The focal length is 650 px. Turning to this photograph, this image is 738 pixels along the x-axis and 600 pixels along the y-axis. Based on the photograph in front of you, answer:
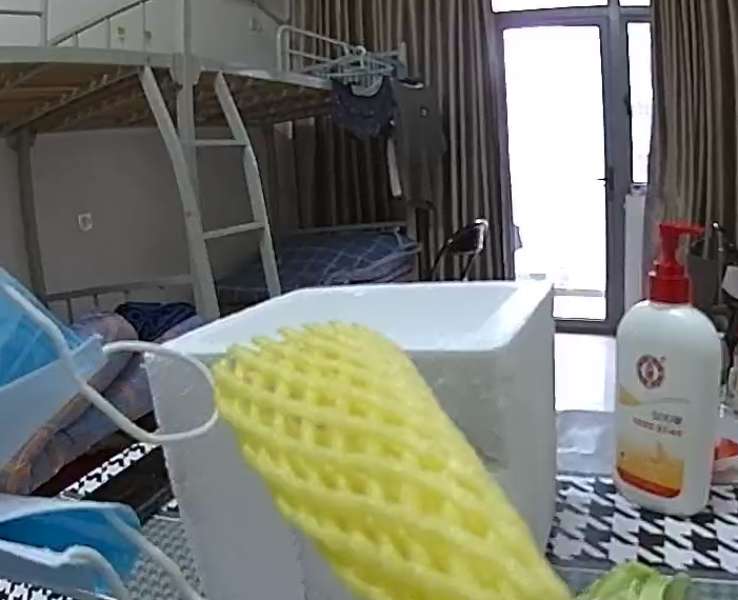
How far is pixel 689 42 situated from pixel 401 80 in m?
1.637

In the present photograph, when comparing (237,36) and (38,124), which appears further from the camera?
(237,36)

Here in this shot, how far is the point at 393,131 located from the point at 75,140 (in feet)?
5.447

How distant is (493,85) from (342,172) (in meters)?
1.102

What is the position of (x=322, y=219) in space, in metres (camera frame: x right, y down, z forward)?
(-0.315, -0.545, 4.315)

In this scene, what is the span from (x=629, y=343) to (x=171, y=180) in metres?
3.338

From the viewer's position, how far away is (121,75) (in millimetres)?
1957

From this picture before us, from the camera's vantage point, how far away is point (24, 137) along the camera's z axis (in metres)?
2.476

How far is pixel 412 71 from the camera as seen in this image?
386.3 cm

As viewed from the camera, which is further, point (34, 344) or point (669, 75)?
point (669, 75)

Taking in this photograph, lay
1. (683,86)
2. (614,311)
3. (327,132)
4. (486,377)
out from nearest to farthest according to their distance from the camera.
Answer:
(486,377), (683,86), (614,311), (327,132)

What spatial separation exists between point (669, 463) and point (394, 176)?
3304 mm

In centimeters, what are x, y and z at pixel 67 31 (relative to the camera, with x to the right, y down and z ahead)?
(-123.5, -115.5, 226.9)

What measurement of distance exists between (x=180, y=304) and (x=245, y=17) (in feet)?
8.302

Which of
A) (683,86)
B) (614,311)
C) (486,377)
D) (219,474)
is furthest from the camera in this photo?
(614,311)

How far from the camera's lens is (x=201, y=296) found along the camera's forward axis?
1.989m

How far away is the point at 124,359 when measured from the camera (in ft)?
5.723

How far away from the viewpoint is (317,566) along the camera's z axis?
0.291 meters

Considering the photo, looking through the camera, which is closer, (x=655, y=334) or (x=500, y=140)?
(x=655, y=334)

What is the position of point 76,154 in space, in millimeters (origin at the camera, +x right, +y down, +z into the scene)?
(-1396, -762, 2825)

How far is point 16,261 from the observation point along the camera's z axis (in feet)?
8.210

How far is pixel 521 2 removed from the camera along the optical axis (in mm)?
3720

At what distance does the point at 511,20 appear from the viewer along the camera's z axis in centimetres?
375.3
